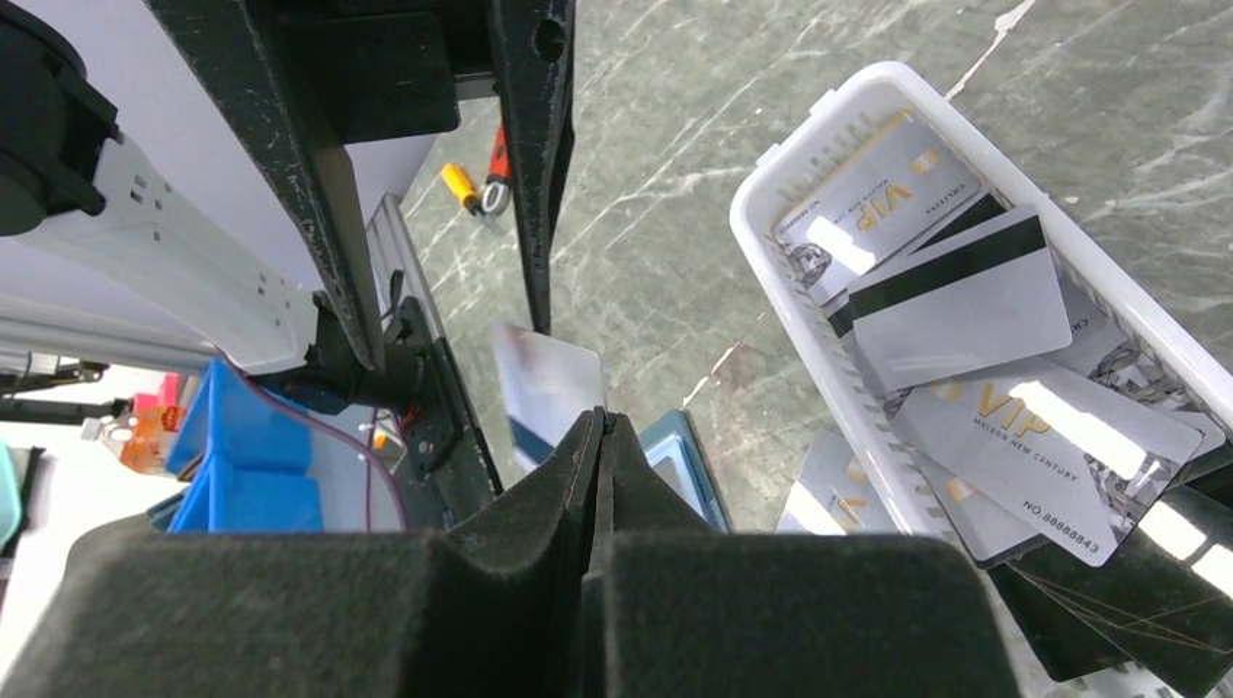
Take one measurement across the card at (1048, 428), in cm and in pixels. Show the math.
Physical size ≈ 5.4 cm
Opposite edges: (999, 502), (1083, 377)
Apparent size = √((1083 − 999)² + (502 − 377)²) = 151 px
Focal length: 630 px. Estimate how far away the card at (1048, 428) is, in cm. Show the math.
Distance = focal length × physical size / apparent size = 630 × 5.4 / 151 = 22.5 cm
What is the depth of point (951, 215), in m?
0.271
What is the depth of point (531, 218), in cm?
16.8
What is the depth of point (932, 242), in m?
0.273
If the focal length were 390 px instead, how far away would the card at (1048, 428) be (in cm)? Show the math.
Distance = focal length × physical size / apparent size = 390 × 5.4 / 151 = 13.9 cm
